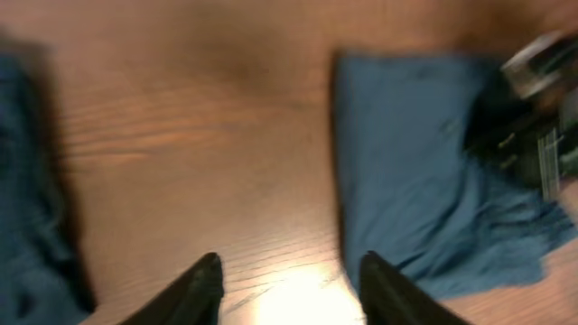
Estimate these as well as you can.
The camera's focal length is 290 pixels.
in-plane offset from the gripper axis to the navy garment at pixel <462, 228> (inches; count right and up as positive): (8, -6)
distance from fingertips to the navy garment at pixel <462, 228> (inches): 13
